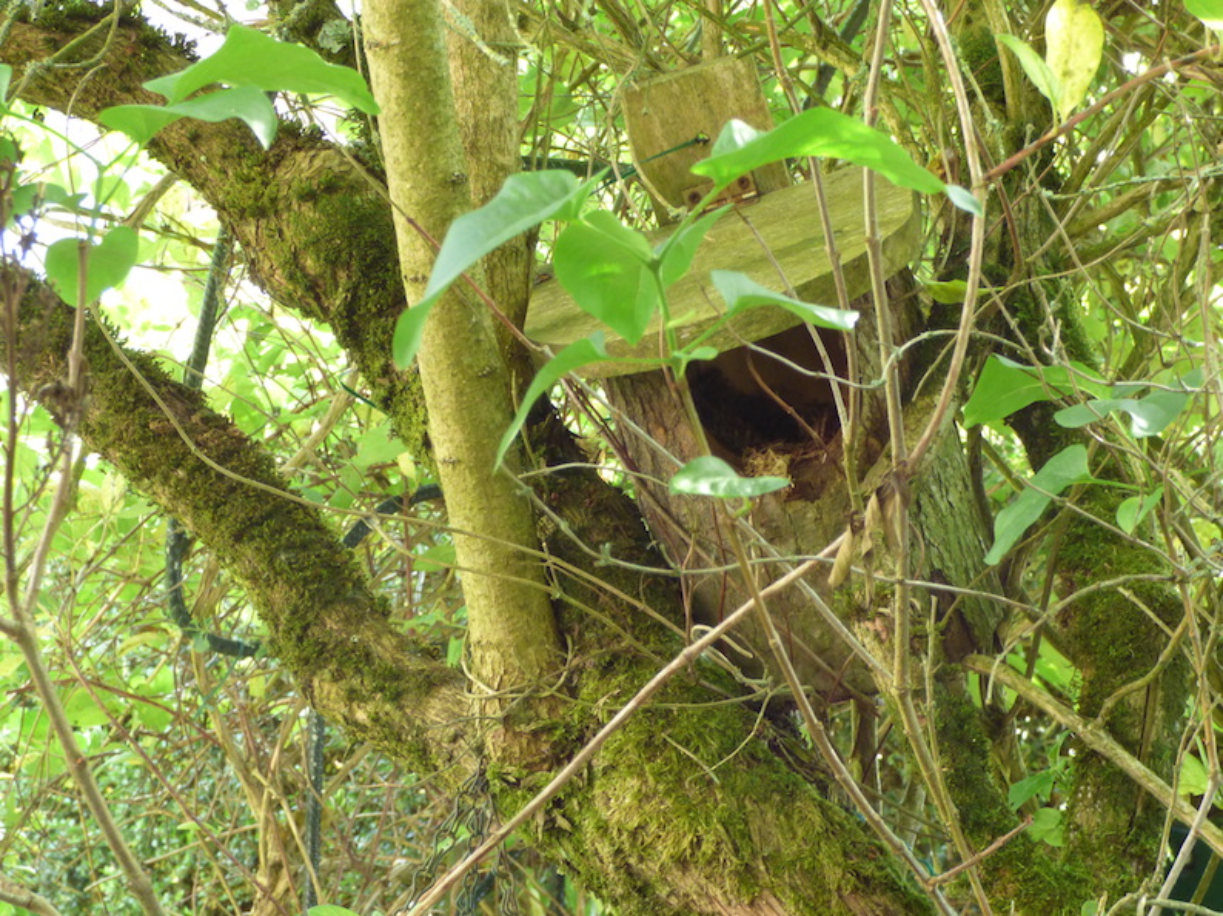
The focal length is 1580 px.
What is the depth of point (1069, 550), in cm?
78.2
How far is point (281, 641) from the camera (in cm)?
76.9
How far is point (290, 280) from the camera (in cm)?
78.1
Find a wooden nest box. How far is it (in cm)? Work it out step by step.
Position in the image: (752, 350)
Edges: (724, 59), (826, 696)
Size in pixels = sqrt((826 - 724)^2 + (696 - 59)^2) = 645 px
Physical size: about 30.6 cm
Depth = focal length * physical size / size in pixels = 1580 * 30.6 / 645 = 75.0 cm
